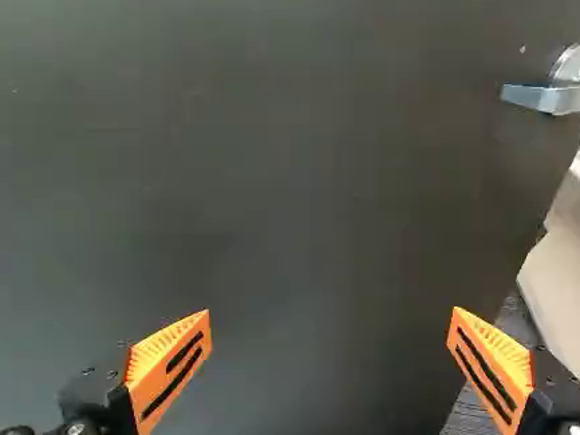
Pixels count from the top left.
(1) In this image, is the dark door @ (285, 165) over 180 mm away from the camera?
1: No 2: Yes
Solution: 2
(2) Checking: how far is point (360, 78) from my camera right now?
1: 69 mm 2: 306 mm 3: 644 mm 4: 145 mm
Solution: 2
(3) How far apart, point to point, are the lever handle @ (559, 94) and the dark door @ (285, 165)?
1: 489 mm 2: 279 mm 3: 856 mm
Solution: 2
